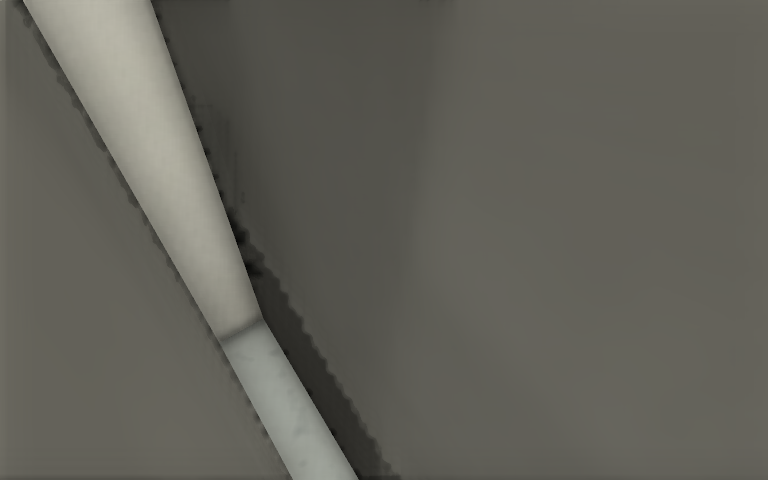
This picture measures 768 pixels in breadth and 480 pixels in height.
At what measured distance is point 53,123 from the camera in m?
0.121

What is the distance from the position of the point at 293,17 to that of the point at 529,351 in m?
0.135

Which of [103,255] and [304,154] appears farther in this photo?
[304,154]

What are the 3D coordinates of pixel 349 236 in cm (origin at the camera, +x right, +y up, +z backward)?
(-1.6, 0.2, -26.4)

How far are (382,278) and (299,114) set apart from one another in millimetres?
80

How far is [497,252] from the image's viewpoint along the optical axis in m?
0.149

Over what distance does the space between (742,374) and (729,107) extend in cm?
4.8

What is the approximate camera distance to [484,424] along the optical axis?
0.735ft

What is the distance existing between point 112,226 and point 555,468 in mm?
151

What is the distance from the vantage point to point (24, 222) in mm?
47

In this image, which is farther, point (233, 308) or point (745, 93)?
point (233, 308)

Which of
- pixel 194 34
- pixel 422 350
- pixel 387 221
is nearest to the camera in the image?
pixel 387 221

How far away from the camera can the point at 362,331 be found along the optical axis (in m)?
0.336

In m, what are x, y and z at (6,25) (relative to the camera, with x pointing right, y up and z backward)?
(-0.092, 0.052, -0.138)

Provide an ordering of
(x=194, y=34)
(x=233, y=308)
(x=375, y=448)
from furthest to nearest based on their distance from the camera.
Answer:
(x=233, y=308) > (x=375, y=448) > (x=194, y=34)

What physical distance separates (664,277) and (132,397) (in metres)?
0.088

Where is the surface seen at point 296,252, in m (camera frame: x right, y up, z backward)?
(-0.062, -0.009, -0.401)

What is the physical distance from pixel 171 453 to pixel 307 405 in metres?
0.861

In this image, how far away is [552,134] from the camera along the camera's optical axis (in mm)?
109

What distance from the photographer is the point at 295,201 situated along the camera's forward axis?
327mm

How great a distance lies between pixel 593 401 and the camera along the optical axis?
0.143m

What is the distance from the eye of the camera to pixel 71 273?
0.055 meters
